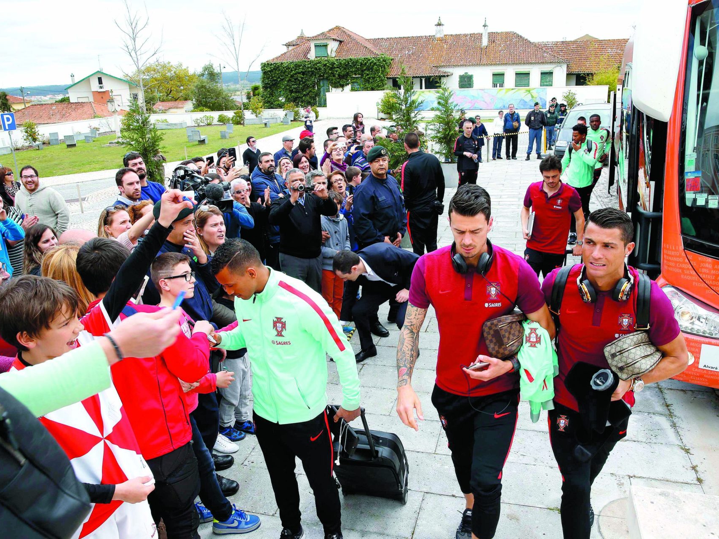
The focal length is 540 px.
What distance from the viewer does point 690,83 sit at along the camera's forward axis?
458 centimetres

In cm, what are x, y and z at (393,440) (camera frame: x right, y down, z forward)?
(24, 122, 386)

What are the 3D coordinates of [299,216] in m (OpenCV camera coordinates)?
(-0.70, -0.62, 6.31)

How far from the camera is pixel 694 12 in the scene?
176 inches

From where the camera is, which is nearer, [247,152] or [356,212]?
[356,212]

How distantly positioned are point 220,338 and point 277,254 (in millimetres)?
4330

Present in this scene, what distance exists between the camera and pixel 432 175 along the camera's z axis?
7876mm

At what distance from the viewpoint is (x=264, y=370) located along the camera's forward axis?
316cm

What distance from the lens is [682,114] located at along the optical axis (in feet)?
15.2

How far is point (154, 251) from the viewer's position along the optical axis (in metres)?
2.67

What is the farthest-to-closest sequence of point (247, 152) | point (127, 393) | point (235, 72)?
point (235, 72) > point (247, 152) > point (127, 393)

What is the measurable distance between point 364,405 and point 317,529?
5.34 feet

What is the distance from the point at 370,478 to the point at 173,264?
1.96m

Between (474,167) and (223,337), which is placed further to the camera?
(474,167)

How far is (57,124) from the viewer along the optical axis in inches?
1911

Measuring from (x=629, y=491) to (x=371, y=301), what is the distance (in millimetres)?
3199

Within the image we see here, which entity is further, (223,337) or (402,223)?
(402,223)

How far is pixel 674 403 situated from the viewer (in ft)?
16.3

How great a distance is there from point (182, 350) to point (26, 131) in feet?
133

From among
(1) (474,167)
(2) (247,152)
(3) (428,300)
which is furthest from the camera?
(1) (474,167)

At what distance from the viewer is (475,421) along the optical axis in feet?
10.2

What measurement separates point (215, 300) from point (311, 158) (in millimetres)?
6795

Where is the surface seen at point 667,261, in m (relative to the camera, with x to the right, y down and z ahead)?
(2.70, -0.07, 4.73)
